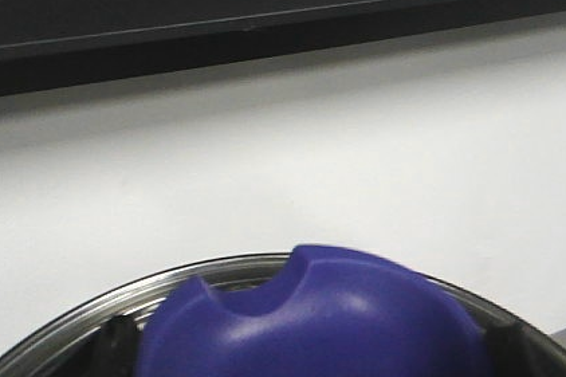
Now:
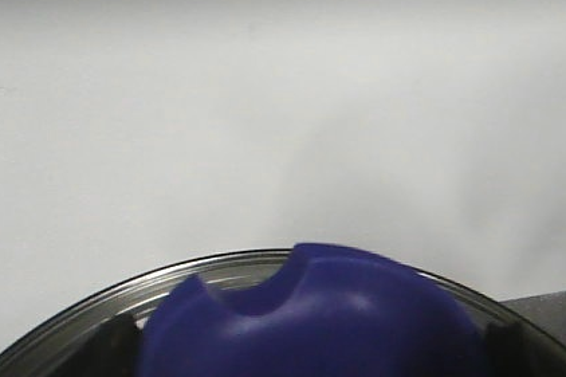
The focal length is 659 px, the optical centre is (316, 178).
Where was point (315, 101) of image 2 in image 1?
[195, 232]
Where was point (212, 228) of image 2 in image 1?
hidden
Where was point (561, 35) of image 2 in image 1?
[411, 137]
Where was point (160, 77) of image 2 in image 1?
[35, 238]
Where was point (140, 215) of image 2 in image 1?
hidden
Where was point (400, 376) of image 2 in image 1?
moved
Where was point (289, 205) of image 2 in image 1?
hidden
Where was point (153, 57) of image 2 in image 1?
[26, 220]
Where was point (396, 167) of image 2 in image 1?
hidden
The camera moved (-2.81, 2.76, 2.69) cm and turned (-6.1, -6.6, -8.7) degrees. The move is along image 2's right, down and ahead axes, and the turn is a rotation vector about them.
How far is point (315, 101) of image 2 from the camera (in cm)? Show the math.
Same point in image 1: (195, 232)
Lens distortion: small
Without the rotation = (195, 232) rotated by (6.1, 6.6, 8.7) degrees = (271, 149)
Shift in y = 149 - 101 = 48 px
Pixels from centre = 149 - 178 = -29 px
Depth = (focal length × move down - pixels from centre × move ahead) / shift = (659 × 2.76 - (-29) × 2.69) / 48 = (1818.84 - (-78.01)) / 48 = 1896.85 / 48 = 39.5 cm
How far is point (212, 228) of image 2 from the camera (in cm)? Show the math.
Same point in image 1: hidden, so can't triangulate
Depth by eye ≈ 41.9 cm
